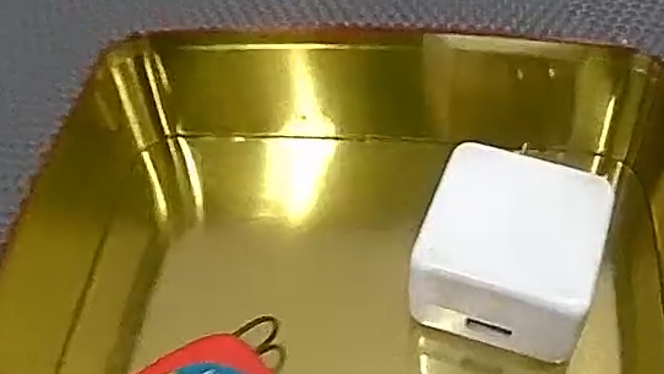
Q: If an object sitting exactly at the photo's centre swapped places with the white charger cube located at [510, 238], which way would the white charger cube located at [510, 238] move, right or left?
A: Left
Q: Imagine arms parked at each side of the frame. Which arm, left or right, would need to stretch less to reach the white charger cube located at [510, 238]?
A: Right
